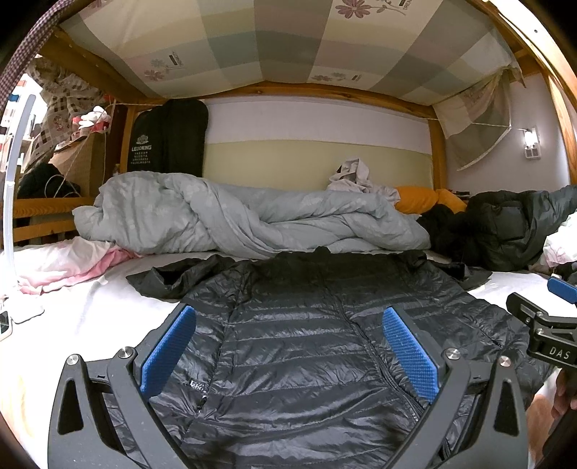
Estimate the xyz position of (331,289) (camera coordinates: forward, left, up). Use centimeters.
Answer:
(43.1, -9.0, -9.7)

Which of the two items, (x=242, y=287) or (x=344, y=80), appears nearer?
(x=242, y=287)

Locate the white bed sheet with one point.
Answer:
(83,318)

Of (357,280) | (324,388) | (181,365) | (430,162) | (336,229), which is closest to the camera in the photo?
(324,388)

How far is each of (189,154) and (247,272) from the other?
0.95 meters

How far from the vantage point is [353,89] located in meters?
1.06

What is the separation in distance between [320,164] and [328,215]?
1.519ft

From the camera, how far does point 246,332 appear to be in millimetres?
270

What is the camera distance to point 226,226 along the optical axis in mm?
724

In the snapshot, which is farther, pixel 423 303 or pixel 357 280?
pixel 357 280

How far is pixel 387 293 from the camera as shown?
15.26 inches

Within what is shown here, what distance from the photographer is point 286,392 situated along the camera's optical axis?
0.545ft

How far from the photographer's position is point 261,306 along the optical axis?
34.8cm

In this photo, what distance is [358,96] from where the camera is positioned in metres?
1.08

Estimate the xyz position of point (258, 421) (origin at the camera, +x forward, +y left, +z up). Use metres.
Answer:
(0.134, 0.023, -0.146)

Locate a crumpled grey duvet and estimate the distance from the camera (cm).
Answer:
[231,217], 72.3 cm

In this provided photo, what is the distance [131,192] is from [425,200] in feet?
4.60

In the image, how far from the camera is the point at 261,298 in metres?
0.39

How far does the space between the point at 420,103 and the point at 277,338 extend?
1.57 m
